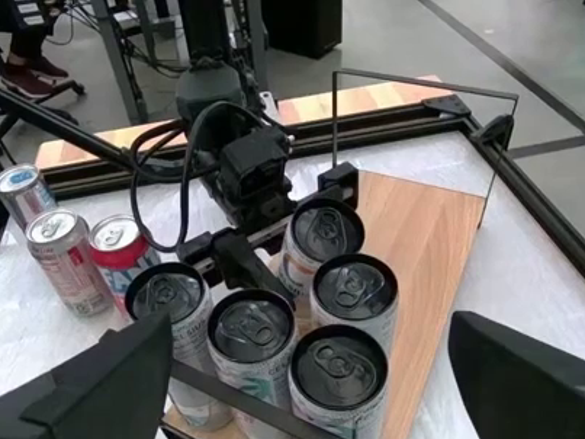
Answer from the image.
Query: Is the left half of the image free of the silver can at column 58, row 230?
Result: No
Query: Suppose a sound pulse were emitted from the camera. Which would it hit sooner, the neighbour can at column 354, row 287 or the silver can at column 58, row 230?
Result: The neighbour can
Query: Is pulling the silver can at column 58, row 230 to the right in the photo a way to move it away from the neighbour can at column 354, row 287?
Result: No
